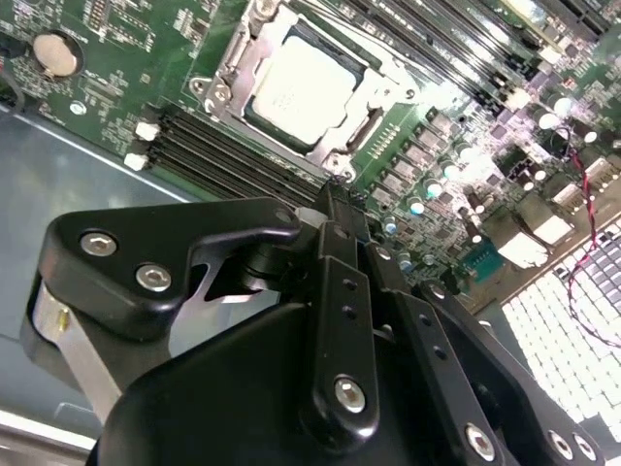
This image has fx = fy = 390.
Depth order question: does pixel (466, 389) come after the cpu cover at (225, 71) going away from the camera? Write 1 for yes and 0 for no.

0

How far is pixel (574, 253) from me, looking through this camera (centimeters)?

20.5

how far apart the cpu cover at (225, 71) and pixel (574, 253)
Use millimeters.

206

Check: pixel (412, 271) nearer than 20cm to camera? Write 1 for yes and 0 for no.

0

